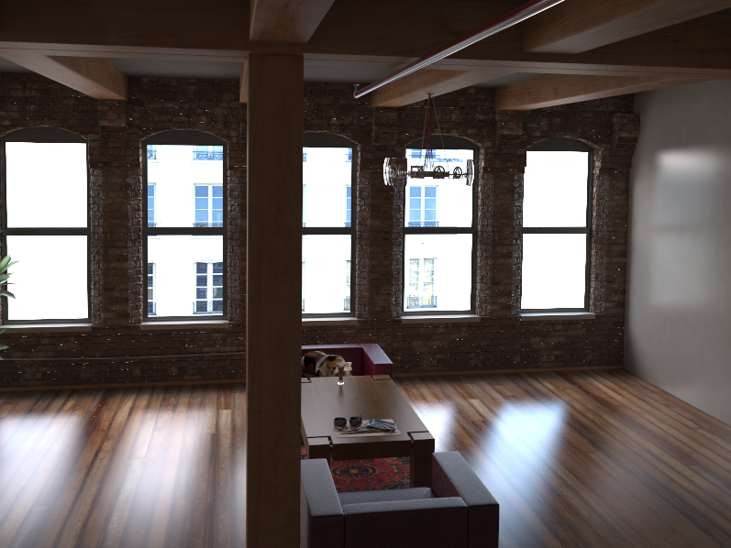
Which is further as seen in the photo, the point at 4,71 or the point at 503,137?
the point at 503,137

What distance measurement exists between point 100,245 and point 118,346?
3.73 feet

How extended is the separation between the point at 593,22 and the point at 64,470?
5442mm

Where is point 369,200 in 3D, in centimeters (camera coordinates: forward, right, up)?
(929, 4, 85)

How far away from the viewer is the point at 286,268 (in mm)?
4420

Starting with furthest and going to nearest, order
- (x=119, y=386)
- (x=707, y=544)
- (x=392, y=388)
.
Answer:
(x=119, y=386)
(x=392, y=388)
(x=707, y=544)

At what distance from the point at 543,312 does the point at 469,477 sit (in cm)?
519

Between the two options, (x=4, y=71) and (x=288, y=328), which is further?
(x=4, y=71)

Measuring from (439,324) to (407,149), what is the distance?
6.88 feet

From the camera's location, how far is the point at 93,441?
742 centimetres

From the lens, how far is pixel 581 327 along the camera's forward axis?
32.6 feet

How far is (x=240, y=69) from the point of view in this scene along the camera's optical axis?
7.61m

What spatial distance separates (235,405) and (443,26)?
17.4 ft

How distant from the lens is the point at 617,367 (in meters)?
10.1

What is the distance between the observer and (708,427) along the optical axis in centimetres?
789

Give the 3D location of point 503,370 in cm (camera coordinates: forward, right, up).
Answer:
(982, 166, -116)

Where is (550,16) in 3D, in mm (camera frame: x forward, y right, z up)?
(3917, 917, 1271)

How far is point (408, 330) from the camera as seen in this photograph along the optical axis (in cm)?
957

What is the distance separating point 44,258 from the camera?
896cm

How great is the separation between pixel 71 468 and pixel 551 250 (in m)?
5.91

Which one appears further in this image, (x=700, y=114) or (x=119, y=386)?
(x=119, y=386)

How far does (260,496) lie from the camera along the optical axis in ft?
15.0

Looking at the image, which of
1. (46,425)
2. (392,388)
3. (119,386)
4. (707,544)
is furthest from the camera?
(119,386)
